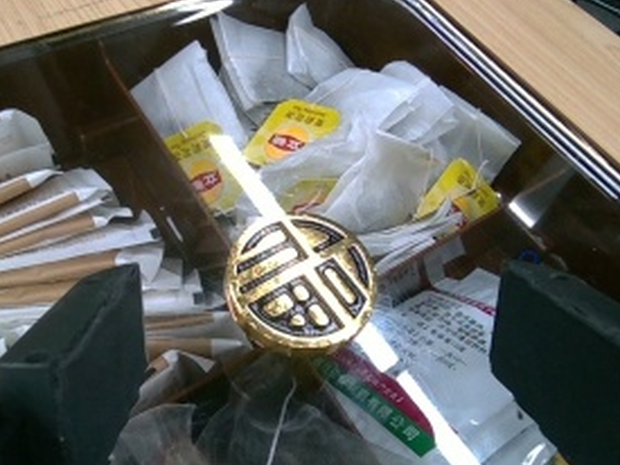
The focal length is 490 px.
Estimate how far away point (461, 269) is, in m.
0.198
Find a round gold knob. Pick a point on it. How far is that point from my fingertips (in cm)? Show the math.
Where the fingertips would meet: pixel (314, 292), depth ≈ 11.2 cm
Round gold knob: pixel (303, 283), depth ≈ 10.4 cm
Ahead = object depth − fingertip depth = 10.4 − 11.2 = -0.8 cm
Right of the fingertips ≈ -0.3 cm
Down from the fingertips ≈ -0.3 cm
Straight-line distance = √(ahead² + right² + down²) = √((-0.8)² + (-0.3)² + (-0.3)²) = 0.9 cm
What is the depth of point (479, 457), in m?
0.127
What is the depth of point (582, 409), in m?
0.072
